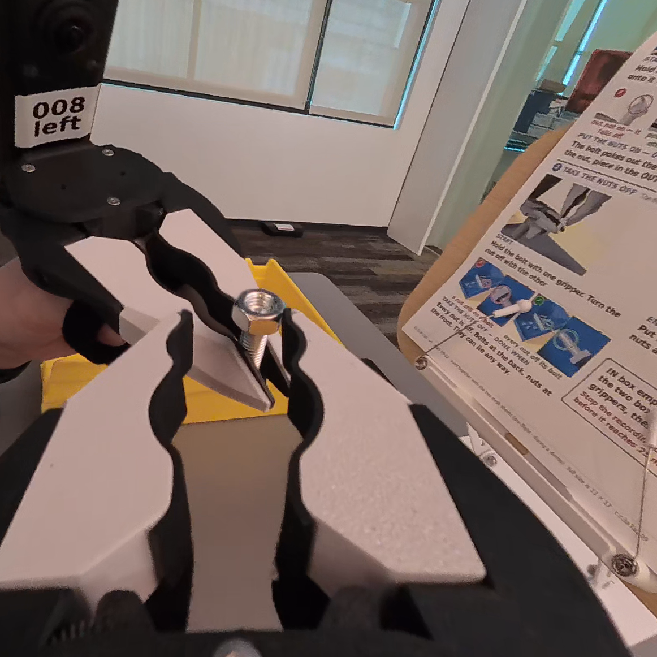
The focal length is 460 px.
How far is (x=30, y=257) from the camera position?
160 millimetres

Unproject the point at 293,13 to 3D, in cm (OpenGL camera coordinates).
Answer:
(-25.4, 182.1, -275.0)

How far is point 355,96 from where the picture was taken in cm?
321.9

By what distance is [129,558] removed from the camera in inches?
2.39

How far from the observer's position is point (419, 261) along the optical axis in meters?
3.51

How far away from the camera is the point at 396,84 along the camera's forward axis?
10.918 ft

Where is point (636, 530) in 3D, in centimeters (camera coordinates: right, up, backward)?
(17.2, -11.9, -29.9)

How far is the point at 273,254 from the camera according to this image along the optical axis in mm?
2916

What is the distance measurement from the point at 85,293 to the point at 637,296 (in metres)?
0.34

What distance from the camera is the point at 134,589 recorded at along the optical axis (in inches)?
2.50

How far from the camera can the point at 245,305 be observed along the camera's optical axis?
154 millimetres

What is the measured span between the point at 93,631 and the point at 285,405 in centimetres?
46.3

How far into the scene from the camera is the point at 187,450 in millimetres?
431

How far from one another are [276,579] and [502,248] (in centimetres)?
33.0

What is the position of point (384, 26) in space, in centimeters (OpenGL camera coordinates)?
(28.5, 187.8, -307.7)
